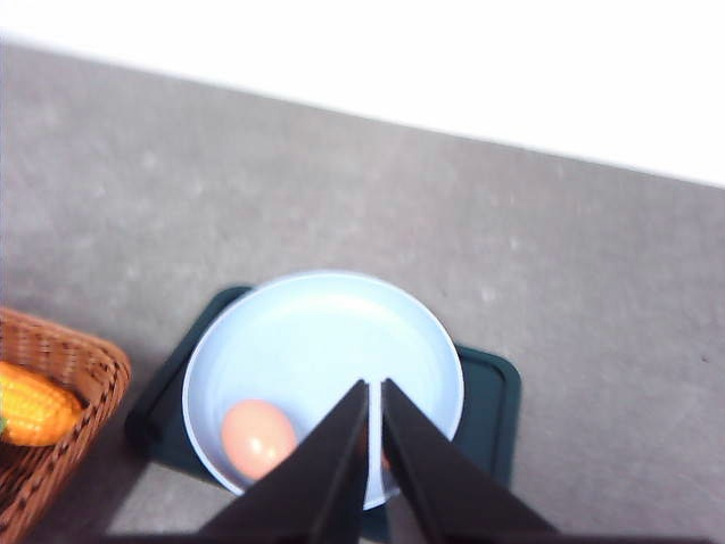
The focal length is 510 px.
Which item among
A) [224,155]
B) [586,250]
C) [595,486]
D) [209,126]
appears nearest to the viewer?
[595,486]

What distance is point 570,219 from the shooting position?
569mm

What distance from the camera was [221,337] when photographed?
0.402 metres

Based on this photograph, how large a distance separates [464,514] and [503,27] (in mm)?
612

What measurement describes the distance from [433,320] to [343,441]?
322 mm

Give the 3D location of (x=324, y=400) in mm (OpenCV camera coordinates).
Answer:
(-28, 96, 387)

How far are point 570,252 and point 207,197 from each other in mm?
392

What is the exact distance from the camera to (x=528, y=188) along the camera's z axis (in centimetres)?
60.6

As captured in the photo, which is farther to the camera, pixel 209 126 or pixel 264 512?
pixel 209 126

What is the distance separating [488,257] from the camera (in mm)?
519

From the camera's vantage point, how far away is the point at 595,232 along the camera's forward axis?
0.555 meters

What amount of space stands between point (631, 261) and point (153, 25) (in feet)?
2.239

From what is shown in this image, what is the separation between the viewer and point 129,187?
0.572m

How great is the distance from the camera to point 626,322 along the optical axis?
467mm

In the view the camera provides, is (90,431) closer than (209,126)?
Yes

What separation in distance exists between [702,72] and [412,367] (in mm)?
458

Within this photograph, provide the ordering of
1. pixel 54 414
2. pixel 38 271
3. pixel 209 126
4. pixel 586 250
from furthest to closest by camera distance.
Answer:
pixel 209 126 → pixel 586 250 → pixel 38 271 → pixel 54 414

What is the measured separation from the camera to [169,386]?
394 millimetres

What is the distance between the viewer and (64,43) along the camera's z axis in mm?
790

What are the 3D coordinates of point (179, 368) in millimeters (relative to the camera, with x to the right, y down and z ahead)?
(-142, 75, 404)

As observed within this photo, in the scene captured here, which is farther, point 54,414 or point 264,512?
point 54,414

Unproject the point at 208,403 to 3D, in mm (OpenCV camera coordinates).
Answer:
(-110, 94, 372)

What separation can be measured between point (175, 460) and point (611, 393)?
1.095ft
